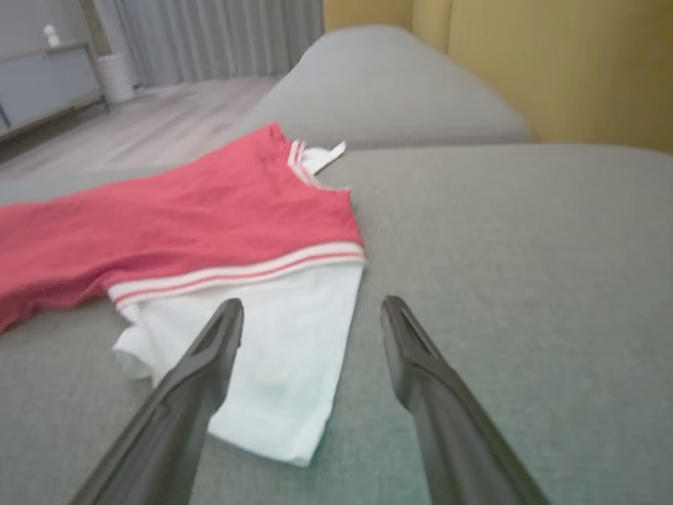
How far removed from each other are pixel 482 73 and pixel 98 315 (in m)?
1.076

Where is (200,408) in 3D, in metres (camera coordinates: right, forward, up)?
(-0.031, 0.075, -0.036)

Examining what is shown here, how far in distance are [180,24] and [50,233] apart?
396.9 centimetres

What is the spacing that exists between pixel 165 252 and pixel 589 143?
0.621 metres

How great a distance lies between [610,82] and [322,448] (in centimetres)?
61.9

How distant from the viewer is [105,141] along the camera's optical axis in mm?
2014

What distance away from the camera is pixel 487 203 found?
29.3 cm

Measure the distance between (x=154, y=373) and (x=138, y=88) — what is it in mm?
4342

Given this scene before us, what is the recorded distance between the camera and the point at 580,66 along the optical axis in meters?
0.546

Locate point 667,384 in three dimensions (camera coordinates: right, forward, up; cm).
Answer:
(15.4, 16.2, -6.1)

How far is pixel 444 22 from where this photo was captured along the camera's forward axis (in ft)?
4.906

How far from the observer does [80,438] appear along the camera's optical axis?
5.84 inches

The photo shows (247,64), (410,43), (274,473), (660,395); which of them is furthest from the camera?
(247,64)

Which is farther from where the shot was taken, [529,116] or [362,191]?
[529,116]

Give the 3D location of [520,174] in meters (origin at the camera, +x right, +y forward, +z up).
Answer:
(0.170, 0.341, 0.072)

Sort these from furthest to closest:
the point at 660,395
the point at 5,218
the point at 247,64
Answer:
1. the point at 247,64
2. the point at 5,218
3. the point at 660,395

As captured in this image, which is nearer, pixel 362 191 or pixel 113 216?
pixel 113 216

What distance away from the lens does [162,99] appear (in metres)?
2.949

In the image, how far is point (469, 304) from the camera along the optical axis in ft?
0.663

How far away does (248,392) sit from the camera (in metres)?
0.160

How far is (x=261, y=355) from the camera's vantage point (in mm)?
176

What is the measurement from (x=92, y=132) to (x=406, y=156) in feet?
8.620

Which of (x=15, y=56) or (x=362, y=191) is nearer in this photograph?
(x=362, y=191)
